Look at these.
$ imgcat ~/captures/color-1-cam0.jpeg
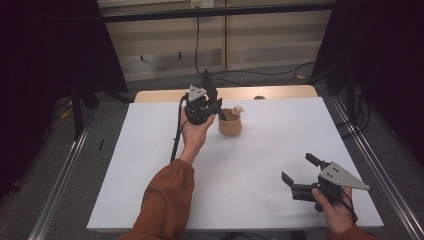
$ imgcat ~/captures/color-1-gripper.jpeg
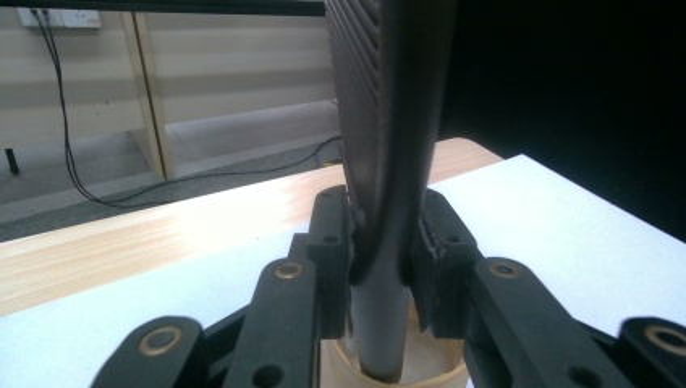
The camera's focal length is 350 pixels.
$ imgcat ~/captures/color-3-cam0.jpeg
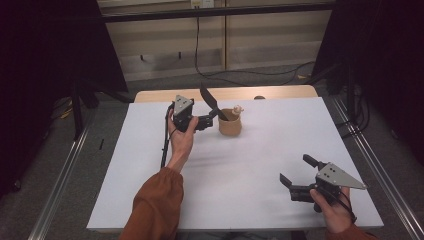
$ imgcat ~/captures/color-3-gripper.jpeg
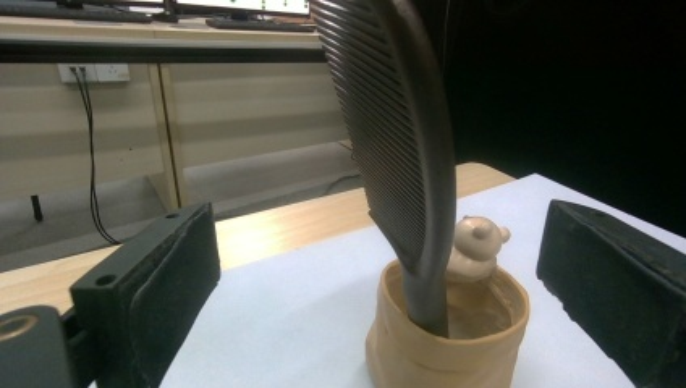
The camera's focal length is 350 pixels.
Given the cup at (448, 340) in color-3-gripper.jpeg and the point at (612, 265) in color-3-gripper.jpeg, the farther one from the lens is the cup at (448, 340) in color-3-gripper.jpeg.
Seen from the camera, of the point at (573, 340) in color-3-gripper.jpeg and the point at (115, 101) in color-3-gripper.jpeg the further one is the point at (115, 101) in color-3-gripper.jpeg.
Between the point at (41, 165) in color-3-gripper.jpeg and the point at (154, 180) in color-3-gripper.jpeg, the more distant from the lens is the point at (154, 180) in color-3-gripper.jpeg.
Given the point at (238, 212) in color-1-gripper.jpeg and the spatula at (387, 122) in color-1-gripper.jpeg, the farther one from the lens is the point at (238, 212) in color-1-gripper.jpeg.
